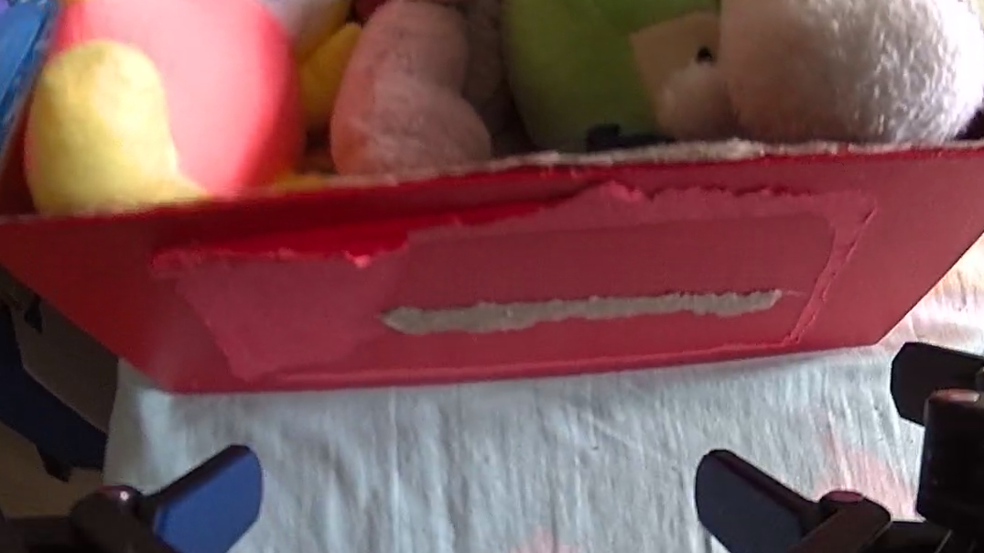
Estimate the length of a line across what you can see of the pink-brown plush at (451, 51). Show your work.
True size ≈ 4.5 cm
Edges: (364, 26), (504, 66)
Size in pixels = √((504 - 364)² + (66 - 26)²) = 146 px
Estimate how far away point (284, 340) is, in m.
0.207
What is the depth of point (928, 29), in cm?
12.5
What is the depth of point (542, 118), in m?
0.202
